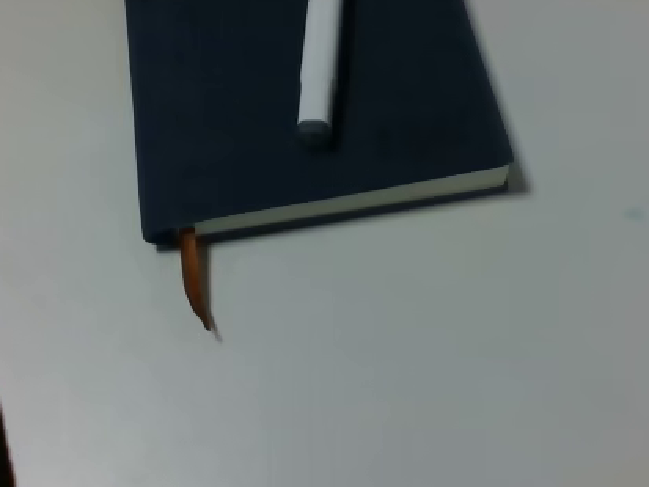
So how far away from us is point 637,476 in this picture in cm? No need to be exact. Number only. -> 34
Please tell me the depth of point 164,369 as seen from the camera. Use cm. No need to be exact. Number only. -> 38
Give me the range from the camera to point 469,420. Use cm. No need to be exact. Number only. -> 36
